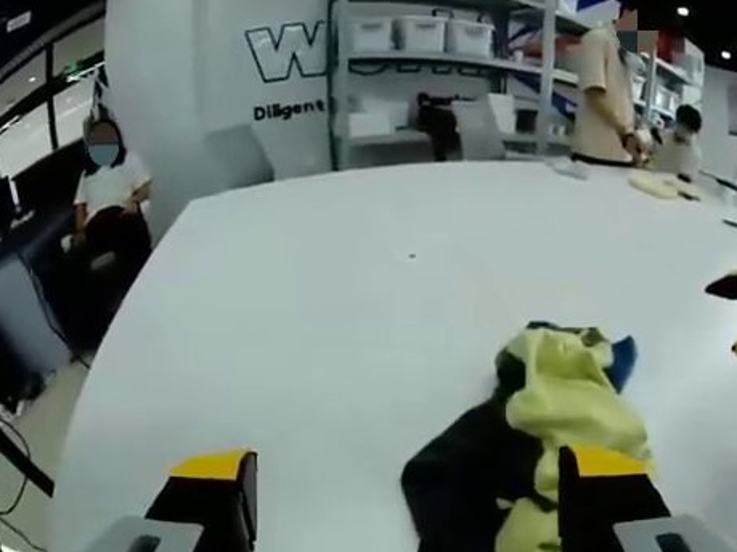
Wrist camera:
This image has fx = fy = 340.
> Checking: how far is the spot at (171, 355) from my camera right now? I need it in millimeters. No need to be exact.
347 mm.
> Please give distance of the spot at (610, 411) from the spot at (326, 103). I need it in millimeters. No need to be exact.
2661 mm.
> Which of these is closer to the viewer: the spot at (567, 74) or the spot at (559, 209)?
The spot at (559, 209).
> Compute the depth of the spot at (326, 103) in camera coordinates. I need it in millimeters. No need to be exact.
2367 mm.
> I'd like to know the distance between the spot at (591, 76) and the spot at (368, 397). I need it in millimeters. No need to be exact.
1462 mm.
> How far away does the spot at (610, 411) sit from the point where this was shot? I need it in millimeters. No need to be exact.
160 mm.
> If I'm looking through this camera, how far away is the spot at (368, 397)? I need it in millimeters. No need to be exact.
287 mm.
